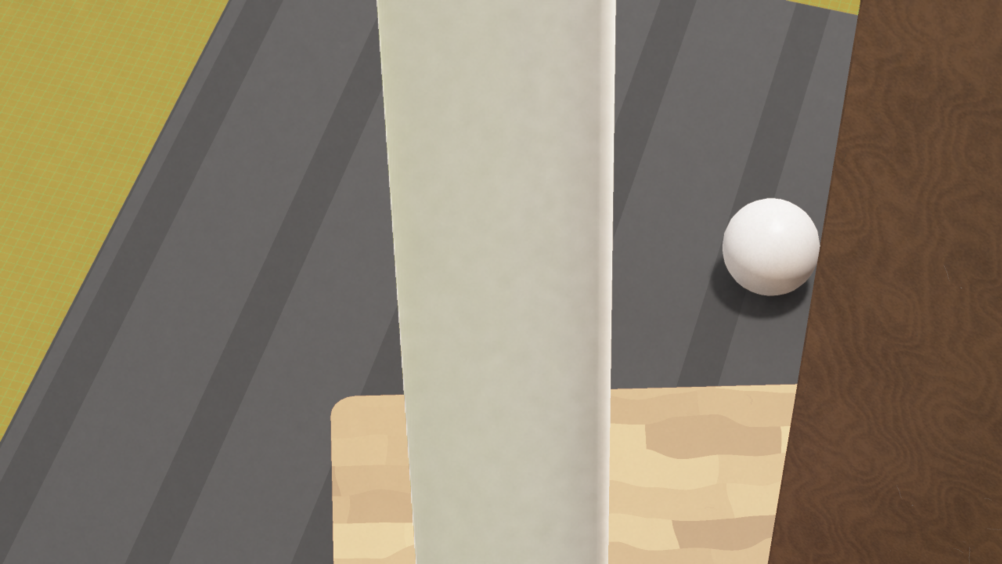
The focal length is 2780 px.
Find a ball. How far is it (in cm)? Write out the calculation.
Pixel: (771, 247)
Endpoints: (771, 199), (771, 294)
Span in the image = 294 − 199 = 95 px
Real span ≈ 3.5 cm
Distance from the camera = focal length × real span ÷ span in the image = 2780 × 3.5 ÷ 95 = 102.4 cm
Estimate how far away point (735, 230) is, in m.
1.023
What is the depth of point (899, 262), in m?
0.652
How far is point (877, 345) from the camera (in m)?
0.676
